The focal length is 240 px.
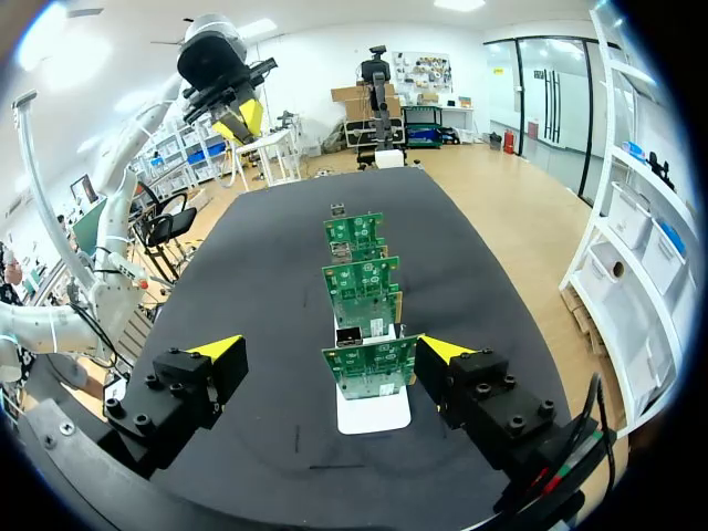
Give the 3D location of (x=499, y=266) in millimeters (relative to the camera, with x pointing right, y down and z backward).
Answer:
(279, 13, -341)

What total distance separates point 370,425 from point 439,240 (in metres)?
0.348

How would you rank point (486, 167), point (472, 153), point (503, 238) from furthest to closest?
point (472, 153), point (486, 167), point (503, 238)

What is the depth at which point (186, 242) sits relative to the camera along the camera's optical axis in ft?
7.325

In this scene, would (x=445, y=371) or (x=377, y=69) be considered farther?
(x=377, y=69)

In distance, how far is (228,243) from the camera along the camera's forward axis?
541 mm

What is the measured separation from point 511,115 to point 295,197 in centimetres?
433.2

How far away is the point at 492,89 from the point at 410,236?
4.630 m

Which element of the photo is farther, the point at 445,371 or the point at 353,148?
the point at 353,148

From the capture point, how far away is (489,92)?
2.808 meters

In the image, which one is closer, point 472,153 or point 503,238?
point 503,238

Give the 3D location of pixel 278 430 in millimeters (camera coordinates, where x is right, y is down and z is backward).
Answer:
(-71, 198, -208)

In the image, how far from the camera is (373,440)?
7.43 inches

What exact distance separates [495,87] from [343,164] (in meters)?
3.317

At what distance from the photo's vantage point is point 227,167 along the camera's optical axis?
3.702 meters

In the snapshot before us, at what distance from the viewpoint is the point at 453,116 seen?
326.1 cm

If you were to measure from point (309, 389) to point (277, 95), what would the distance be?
158.38 inches

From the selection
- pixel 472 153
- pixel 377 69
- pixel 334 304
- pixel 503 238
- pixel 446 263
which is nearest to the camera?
pixel 334 304

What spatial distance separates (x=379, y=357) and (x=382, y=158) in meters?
2.451

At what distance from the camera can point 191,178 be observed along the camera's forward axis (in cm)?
373.8

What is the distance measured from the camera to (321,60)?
2.641 metres

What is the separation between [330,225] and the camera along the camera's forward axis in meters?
0.251

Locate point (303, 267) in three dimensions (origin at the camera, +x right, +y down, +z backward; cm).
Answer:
(-6.7, 1.5, -43.1)
